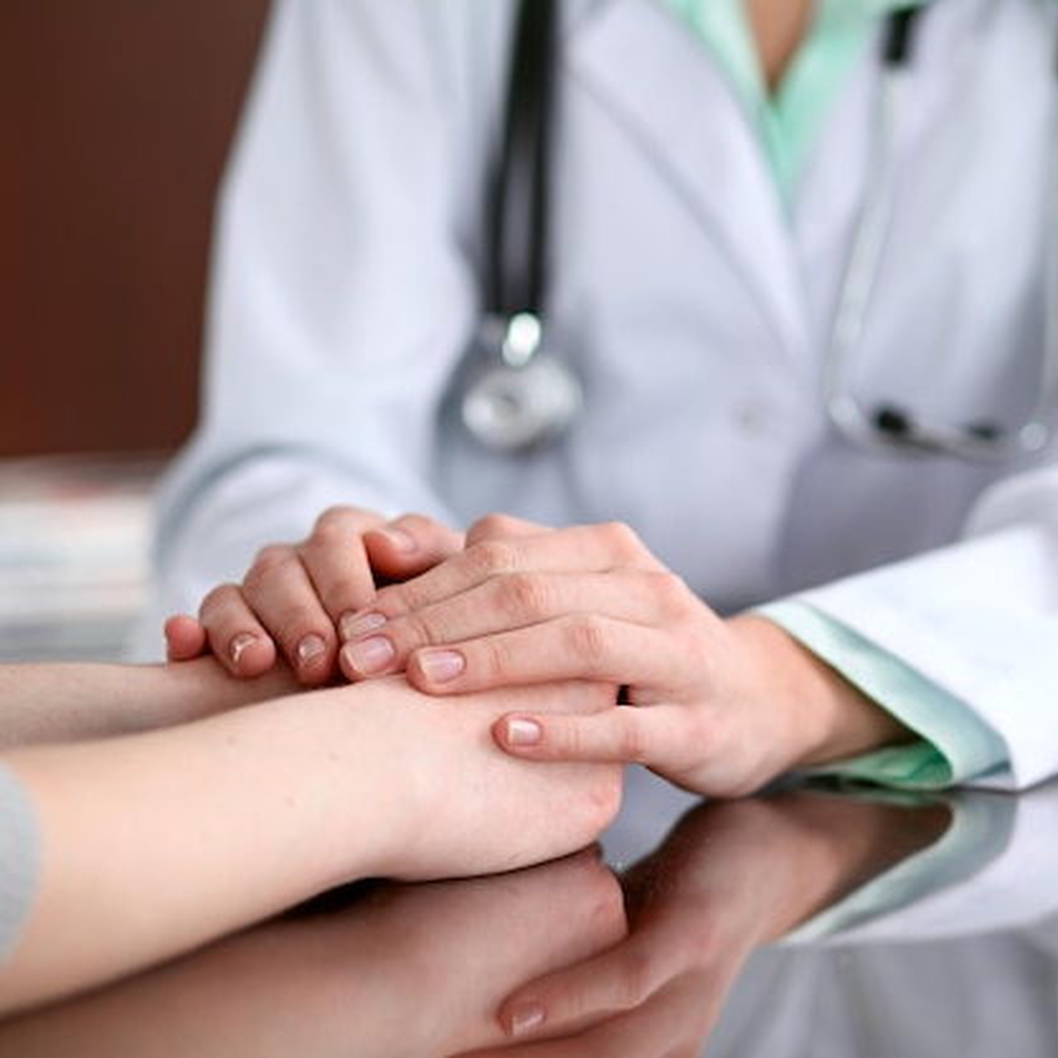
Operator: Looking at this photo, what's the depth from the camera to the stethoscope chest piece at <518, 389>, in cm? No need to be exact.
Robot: 150
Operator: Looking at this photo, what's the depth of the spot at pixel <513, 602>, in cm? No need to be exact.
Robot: 108
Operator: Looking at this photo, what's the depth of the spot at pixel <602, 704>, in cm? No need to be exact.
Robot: 108
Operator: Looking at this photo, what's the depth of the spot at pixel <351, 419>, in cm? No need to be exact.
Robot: 144
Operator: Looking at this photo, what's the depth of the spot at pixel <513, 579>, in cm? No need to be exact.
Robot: 109
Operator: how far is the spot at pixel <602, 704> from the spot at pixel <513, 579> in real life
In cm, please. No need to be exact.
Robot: 5
